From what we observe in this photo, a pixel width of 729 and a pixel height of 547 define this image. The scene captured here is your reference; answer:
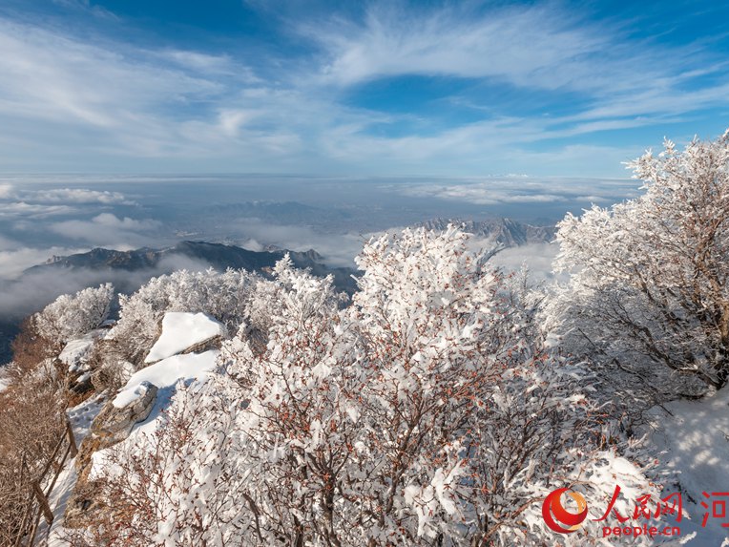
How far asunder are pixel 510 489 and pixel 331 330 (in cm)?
523

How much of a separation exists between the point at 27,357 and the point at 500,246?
6751cm

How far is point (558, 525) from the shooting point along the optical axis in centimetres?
653

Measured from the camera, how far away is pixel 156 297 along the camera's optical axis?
201ft

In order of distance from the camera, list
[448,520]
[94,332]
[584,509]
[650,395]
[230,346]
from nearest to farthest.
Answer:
[584,509] < [448,520] < [230,346] < [650,395] < [94,332]

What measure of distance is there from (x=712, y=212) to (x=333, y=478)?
53.5 ft

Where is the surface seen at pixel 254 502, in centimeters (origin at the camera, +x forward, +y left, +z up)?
(831, 252, -527)

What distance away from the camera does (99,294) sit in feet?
247

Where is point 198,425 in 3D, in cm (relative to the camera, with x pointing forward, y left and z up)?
(989, 450, -415)

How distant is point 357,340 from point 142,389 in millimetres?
19880

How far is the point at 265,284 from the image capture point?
50531 millimetres

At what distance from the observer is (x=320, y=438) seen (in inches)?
251

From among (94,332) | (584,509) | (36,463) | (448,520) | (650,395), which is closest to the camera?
(584,509)

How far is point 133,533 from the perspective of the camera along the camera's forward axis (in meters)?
8.02

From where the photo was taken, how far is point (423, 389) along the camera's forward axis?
21.9 feet

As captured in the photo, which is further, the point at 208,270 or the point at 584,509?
the point at 208,270

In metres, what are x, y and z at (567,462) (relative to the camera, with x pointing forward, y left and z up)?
(7.74, -4.43, -4.13)

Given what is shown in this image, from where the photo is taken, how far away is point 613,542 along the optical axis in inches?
278

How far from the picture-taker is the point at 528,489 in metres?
6.67

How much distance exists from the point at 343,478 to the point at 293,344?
3.21 meters

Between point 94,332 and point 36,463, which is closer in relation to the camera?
point 36,463

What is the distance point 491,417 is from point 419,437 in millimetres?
3089
